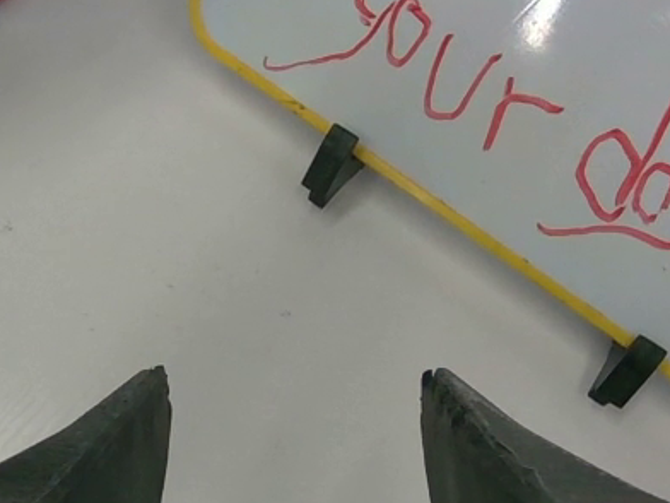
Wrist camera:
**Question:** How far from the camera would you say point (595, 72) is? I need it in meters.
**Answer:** Point (595, 72) sits about 0.293 m away.

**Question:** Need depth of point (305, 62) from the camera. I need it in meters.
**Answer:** 0.334 m from the camera.

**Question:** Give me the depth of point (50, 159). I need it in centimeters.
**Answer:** Maybe 33.9 cm.

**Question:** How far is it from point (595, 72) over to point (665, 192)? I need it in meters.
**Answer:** I'd say 0.054 m.

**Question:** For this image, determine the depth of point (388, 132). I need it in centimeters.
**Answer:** Looks like 32.7 cm.

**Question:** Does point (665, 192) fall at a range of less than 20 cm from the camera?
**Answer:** No

